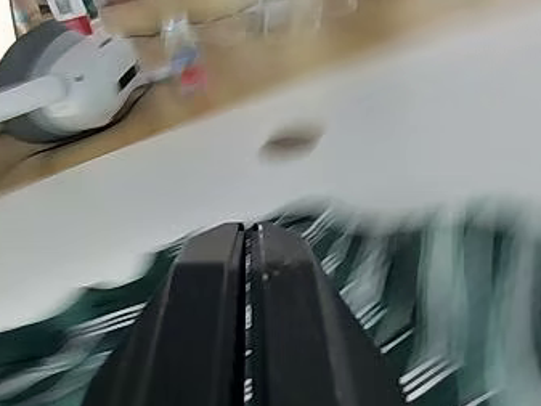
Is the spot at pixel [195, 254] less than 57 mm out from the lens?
No.
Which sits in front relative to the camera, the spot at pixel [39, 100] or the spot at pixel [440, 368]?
The spot at pixel [440, 368].
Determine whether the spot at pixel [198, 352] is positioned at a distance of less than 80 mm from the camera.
Yes.
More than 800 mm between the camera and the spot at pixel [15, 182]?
No.
